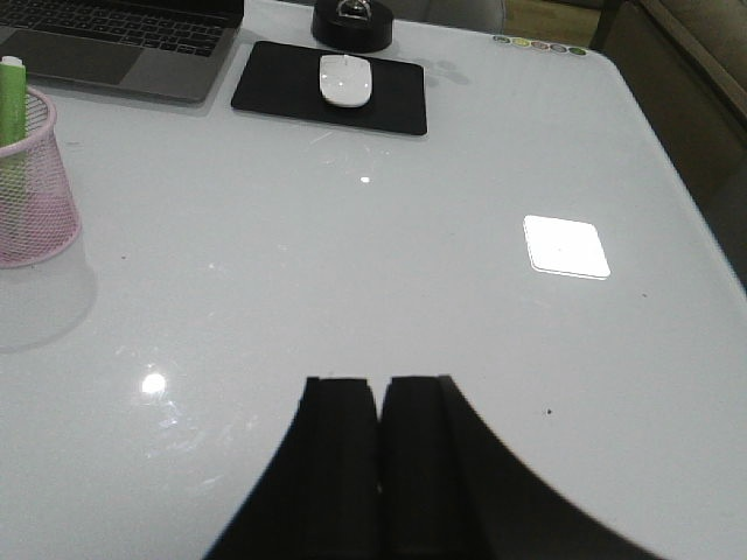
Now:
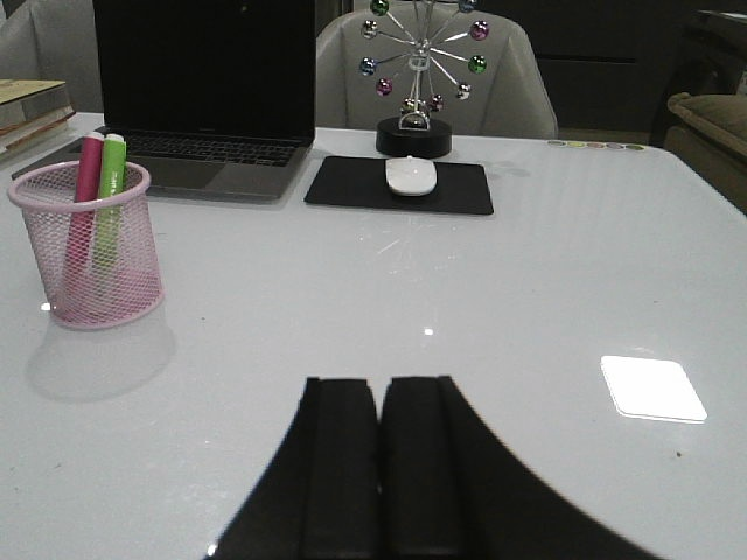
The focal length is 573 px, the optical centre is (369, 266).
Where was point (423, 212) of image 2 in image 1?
[356, 128]
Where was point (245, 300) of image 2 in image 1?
[169, 234]
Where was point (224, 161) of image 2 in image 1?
[141, 44]
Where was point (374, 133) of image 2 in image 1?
[310, 10]
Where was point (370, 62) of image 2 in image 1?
out of view
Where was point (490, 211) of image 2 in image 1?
[424, 131]
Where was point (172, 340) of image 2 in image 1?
[93, 282]
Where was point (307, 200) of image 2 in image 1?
[234, 103]
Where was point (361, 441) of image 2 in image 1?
on the gripper
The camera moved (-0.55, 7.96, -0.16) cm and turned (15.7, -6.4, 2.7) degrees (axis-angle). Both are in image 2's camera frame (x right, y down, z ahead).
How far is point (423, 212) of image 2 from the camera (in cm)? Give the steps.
Match in image 1: (356, 128)
Lens distortion: small
Without the rotation = (356, 128) rotated by (-15.7, 6.4, -2.7) degrees = (417, 287)
Parallax in y = 287 - 212 = 75 px
Pixels from centre = 287 - 266 = 21 px
Depth = (focal length · move down - pixels from centre · move ahead) / parallax = (573 · 7.96 - 21 · (-0.16)) / 75 = (4561.08 - (-3.36)) / 75 = 4564.44 / 75 = 60.9 cm
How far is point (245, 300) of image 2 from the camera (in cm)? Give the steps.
Match in image 1: (169, 234)
Lens distortion: small
Without the rotation = (169, 234) rotated by (-15.7, 6.4, -2.7) degrees = (237, 400)
Parallax in y = 400 - 300 = 100 px
Pixels from centre = 400 - 266 = 134 px
Depth = (focal length · move down - pixels from centre · move ahead) / parallax = (573 · 7.96 - 134 · (-0.16)) / 100 = (4561.08 - (-21.44)) / 100 = 4582.52 / 100 = 45.8 cm
